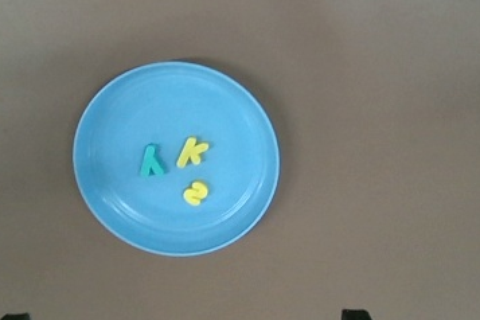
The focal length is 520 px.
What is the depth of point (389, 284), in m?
0.56
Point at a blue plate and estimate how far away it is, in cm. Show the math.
Pixel: (135, 128)
Opposite edges: (73, 158), (278, 158)
Span in the image = 278 - 73 = 205 px
True span ≈ 19.7 cm
Distance from the camera = focal length · true span / span in the image = 520 · 19.7 / 205 = 50.0 cm
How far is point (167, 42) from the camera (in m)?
0.49
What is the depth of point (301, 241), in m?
0.54
